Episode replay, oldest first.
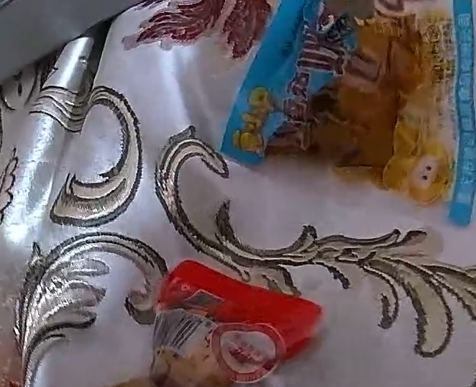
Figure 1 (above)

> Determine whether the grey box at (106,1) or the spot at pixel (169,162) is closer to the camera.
Going with the spot at pixel (169,162).
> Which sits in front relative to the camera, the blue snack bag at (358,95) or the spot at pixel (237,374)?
the spot at pixel (237,374)
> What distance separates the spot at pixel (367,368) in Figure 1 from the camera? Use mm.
Depth: 141 mm.
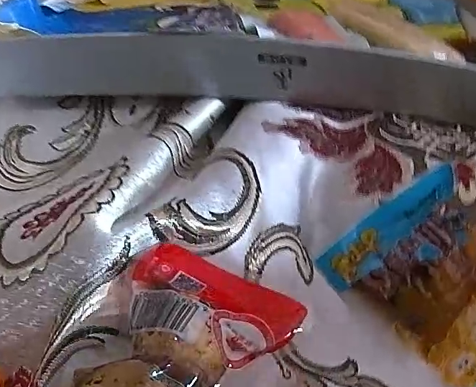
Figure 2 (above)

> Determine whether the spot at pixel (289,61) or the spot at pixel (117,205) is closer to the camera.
The spot at pixel (117,205) is closest.
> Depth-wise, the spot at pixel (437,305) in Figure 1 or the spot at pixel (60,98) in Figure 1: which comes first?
The spot at pixel (437,305) in Figure 1 is the nearer one.
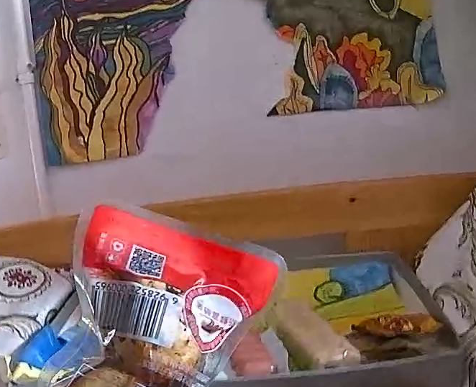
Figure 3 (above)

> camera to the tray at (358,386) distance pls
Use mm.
Estimated at 360 mm.
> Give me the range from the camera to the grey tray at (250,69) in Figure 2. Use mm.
About 269 mm.
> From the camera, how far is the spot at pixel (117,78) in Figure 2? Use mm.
Roughly 277 mm.
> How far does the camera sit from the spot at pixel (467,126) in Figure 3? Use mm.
Depth: 668 mm.
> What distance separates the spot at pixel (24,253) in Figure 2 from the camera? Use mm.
The spot at pixel (24,253) in Figure 2 sits about 203 mm away.
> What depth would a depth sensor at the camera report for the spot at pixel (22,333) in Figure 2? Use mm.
Maybe 179 mm.
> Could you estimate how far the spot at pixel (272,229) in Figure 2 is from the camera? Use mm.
Around 217 mm.
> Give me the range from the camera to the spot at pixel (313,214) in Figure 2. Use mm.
It's roughly 227 mm from the lens.
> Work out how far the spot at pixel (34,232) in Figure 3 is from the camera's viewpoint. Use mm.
Depth: 615 mm.
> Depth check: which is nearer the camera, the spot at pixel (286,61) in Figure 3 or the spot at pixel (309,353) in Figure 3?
Closer: the spot at pixel (309,353) in Figure 3
